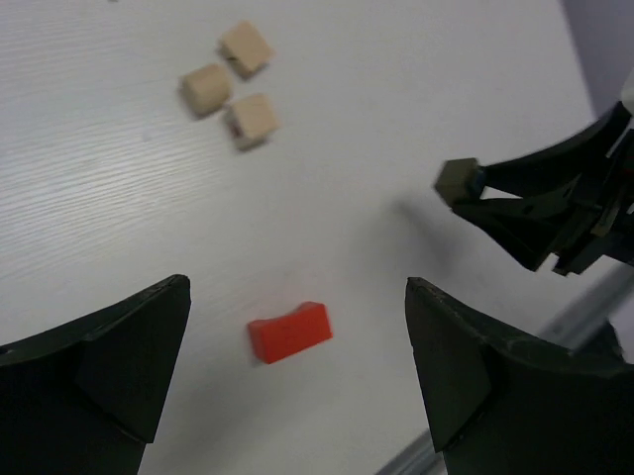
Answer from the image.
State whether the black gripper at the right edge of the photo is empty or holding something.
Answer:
Holding a small dark block
Any idea how far the spot at [129, 134] is from the red block near [293, 333], in centimetres? Round it. Write numbers in words.
Answer:
nineteen centimetres
From where this photo was taken, how far away is the red block near [293, 333], in centimetres? Round it. Write numbers in words.
Answer:
thirty centimetres
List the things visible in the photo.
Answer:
Three tan wooden blocks, a red block and a small dark block held by a black gripper are seen over a pale tabletop, with two black gripper fingers in the foreground.
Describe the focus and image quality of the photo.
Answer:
The image is soft and slightly blurry, with muted, dim lighting.
